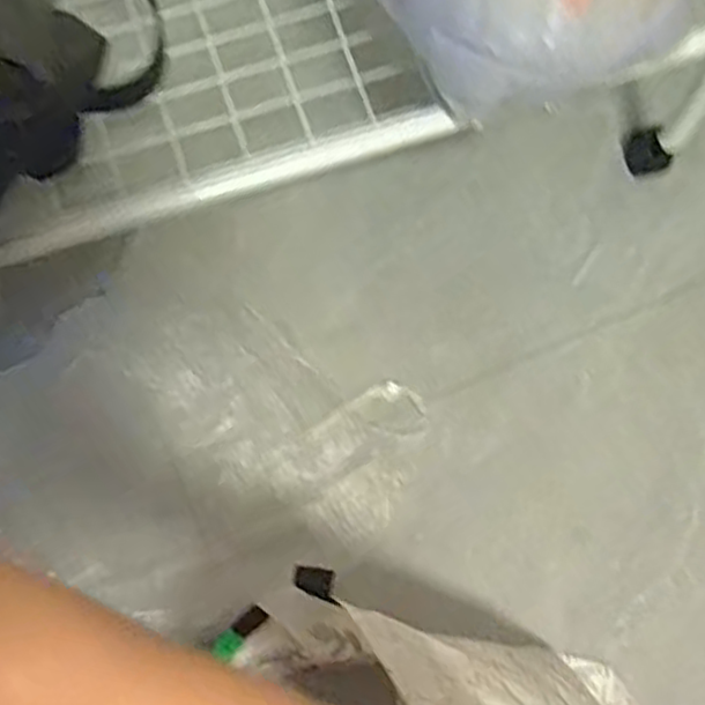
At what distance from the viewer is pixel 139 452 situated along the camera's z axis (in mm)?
679

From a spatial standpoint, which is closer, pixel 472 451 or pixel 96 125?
pixel 96 125

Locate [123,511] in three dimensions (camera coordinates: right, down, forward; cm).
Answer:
(-19.7, 13.8, 66.1)

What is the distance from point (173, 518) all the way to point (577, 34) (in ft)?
1.507

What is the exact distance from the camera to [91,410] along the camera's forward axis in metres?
0.671

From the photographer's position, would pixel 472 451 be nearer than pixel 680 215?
Yes

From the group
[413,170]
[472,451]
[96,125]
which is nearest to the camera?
[96,125]

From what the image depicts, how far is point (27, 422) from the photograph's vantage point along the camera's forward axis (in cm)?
64.4

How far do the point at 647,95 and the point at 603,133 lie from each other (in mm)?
45

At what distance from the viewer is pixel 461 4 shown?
21.52 inches

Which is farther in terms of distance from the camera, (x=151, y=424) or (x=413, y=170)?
(x=413, y=170)

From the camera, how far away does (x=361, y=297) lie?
0.760 metres

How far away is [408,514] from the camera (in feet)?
2.280

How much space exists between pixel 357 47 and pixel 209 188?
0.621 ft

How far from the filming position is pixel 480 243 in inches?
31.04

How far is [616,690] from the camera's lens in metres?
0.640

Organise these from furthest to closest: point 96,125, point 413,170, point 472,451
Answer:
point 413,170 → point 472,451 → point 96,125

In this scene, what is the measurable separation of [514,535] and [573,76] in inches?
14.07

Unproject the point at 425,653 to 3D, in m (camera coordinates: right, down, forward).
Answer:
(0.046, 0.191, 0.484)

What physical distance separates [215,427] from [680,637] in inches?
17.44

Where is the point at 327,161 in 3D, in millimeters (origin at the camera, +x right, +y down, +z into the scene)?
(-20, -131, 614)

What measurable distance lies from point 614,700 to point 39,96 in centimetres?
61.3

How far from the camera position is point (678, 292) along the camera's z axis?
78.3 centimetres
